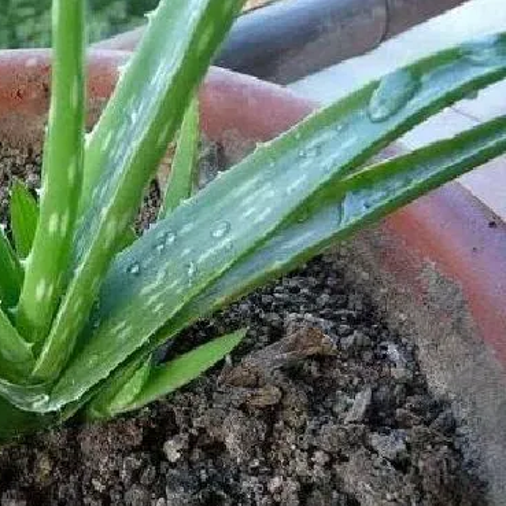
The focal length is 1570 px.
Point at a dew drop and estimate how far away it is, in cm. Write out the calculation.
Position in the image: (392, 95)
Edge pixels: (369, 118), (412, 74)
Apparent size = sqrt((412 - 369)^2 + (118 - 74)^2) = 62 px
Real size: about 1.9 cm
Depth = focal length * real size / apparent size = 1570 * 1.9 / 62 = 48.1 cm
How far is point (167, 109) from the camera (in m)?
0.456
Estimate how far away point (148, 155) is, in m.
0.466
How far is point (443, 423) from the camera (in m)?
0.619
